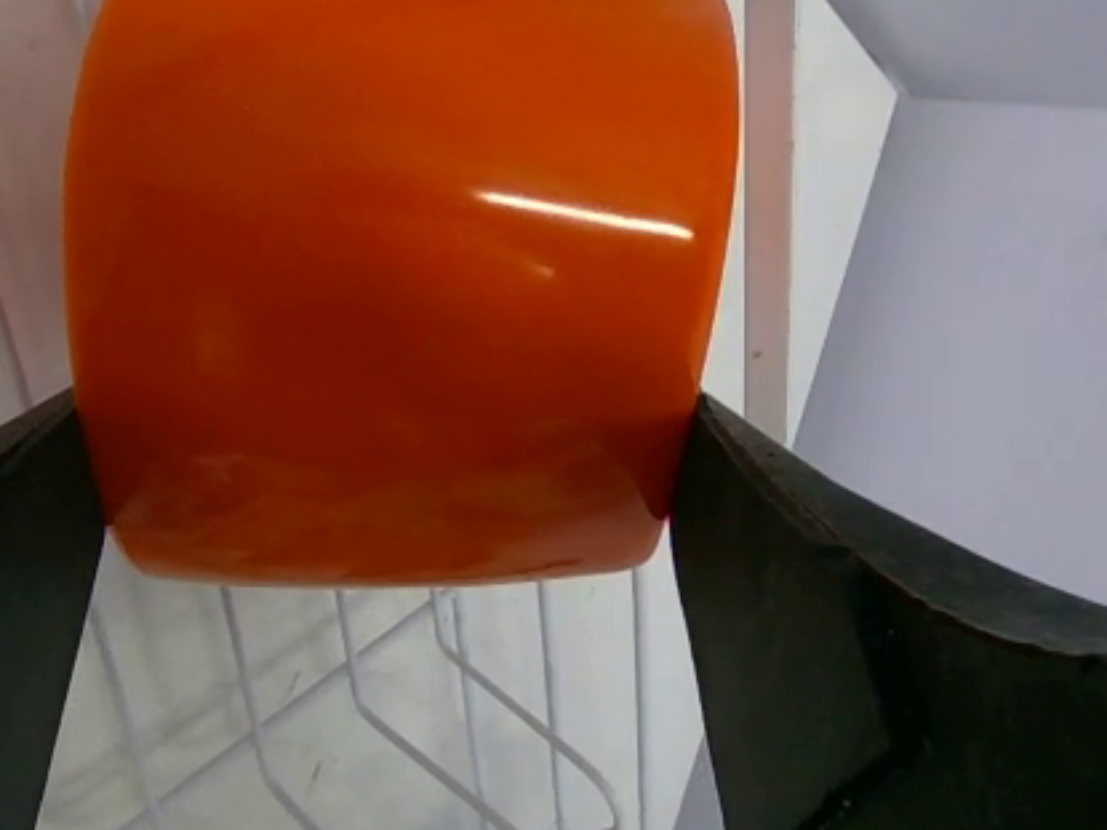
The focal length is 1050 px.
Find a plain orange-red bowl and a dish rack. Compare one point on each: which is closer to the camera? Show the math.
Plain orange-red bowl: at (404, 222), depth: about 11.9 cm
Dish rack: at (764, 49), depth: about 19.3 cm
Depths: 11.9 < 19.3
Closer: plain orange-red bowl
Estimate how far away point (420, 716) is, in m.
0.34
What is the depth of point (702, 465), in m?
0.13
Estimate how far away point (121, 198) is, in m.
0.12
